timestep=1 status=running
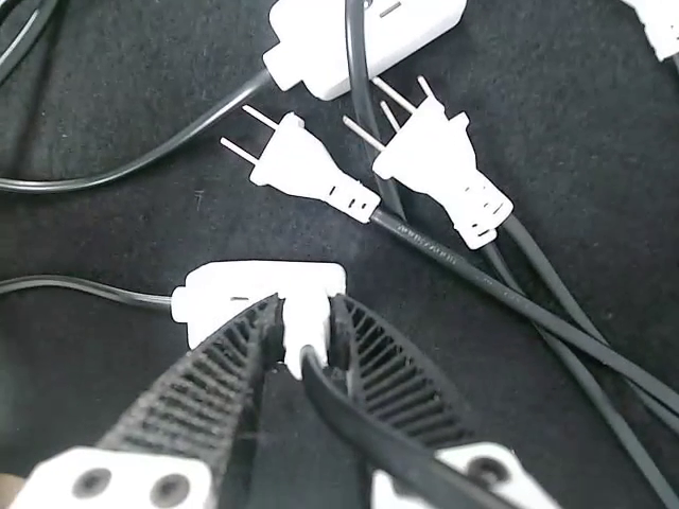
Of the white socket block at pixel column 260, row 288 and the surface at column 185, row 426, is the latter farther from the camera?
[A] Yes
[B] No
B

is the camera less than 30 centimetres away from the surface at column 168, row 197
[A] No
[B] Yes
B

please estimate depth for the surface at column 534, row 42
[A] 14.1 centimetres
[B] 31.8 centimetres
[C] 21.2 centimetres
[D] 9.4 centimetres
A

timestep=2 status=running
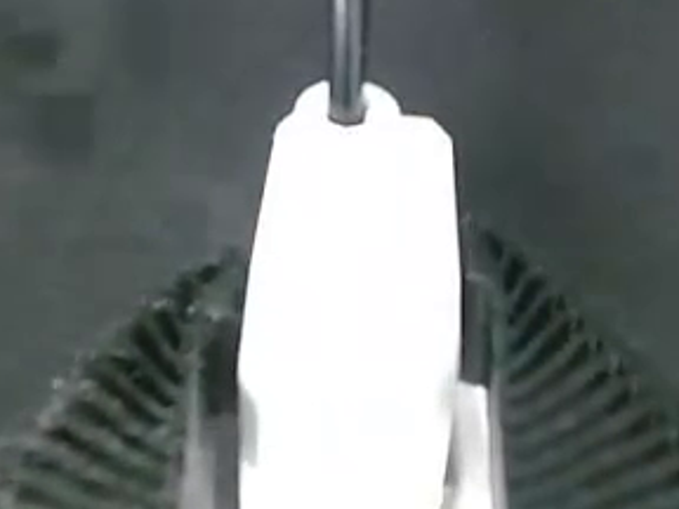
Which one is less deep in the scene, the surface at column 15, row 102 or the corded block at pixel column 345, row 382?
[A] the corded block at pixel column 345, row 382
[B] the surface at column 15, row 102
A

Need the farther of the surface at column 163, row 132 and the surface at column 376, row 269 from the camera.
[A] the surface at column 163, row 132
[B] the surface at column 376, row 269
A

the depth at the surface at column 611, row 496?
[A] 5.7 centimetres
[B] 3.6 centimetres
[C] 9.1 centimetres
C

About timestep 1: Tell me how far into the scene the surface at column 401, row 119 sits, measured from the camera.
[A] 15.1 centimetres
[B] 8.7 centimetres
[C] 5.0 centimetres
A

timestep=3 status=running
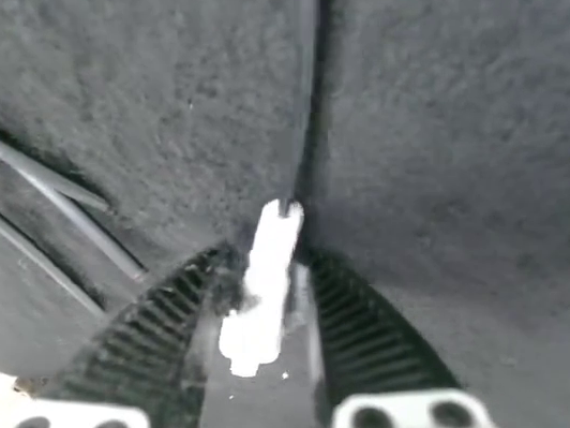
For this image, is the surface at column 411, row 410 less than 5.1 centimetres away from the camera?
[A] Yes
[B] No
B

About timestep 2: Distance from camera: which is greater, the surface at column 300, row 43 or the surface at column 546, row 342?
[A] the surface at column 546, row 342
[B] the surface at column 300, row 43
B

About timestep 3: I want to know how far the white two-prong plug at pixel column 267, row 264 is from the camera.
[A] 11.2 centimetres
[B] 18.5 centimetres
A

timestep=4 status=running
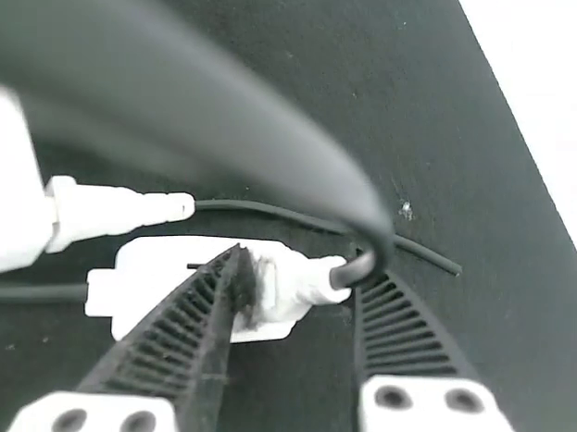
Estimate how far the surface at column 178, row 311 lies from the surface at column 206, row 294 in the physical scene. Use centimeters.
1.1 centimetres

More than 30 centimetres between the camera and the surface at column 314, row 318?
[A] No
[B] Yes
A

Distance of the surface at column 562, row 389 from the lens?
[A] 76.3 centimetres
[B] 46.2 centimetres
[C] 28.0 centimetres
C

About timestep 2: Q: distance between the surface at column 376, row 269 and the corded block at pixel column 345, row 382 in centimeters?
1.2 centimetres

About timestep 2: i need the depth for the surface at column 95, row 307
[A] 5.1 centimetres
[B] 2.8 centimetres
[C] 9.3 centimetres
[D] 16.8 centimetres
D

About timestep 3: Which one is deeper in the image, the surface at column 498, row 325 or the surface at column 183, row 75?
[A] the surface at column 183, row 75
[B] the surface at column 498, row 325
B

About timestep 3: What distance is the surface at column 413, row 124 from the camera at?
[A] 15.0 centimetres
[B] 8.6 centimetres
B

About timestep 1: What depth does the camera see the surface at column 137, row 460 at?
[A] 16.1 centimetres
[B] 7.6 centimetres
B

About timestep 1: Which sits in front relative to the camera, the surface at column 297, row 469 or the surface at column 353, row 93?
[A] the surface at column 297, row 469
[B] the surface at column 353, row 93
B

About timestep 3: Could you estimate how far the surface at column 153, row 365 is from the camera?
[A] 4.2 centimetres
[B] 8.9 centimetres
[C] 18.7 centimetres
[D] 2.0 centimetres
B

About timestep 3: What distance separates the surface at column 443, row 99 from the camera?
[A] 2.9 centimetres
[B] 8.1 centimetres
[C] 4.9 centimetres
B

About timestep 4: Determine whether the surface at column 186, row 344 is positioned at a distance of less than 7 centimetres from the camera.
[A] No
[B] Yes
A

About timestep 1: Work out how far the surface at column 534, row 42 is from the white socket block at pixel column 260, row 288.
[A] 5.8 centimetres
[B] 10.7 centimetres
B

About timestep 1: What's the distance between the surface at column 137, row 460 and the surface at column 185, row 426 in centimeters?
1.1 centimetres

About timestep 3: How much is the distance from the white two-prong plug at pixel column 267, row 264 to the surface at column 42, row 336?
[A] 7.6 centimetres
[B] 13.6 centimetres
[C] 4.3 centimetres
B

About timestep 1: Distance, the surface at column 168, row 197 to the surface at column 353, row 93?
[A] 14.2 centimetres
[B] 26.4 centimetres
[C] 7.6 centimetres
C

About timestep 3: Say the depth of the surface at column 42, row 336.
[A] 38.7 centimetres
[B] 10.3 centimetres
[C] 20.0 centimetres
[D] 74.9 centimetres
C

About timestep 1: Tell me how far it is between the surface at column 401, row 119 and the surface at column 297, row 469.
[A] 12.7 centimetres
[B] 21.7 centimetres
A

